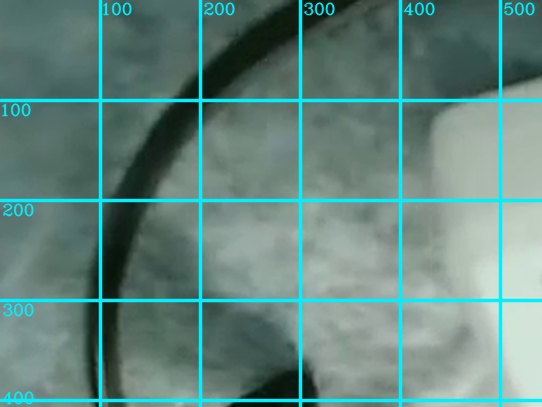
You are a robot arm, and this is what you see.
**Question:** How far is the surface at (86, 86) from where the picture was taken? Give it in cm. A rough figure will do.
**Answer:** 9 cm

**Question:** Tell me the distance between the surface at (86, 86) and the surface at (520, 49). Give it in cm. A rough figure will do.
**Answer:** 4 cm

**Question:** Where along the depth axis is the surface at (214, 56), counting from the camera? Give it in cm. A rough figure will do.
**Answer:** 9 cm

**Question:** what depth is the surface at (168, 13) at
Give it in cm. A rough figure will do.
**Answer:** 9 cm

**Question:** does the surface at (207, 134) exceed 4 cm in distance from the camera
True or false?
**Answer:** true

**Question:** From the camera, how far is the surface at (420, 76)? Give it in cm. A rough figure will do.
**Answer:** 9 cm

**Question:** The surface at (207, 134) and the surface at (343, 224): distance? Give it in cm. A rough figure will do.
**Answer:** 2 cm

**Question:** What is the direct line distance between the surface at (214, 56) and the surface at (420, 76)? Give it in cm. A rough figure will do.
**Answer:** 2 cm

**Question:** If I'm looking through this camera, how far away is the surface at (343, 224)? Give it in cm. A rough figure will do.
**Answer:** 10 cm

